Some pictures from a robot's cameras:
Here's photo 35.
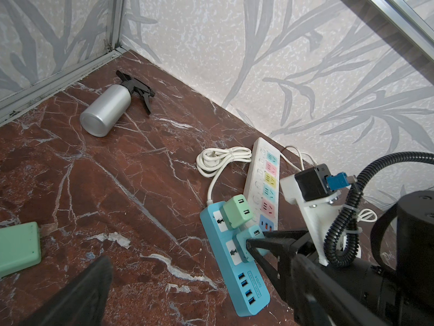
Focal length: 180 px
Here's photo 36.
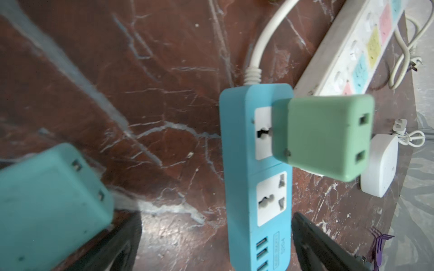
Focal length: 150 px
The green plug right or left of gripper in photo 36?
right
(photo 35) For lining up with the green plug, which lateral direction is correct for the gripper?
left
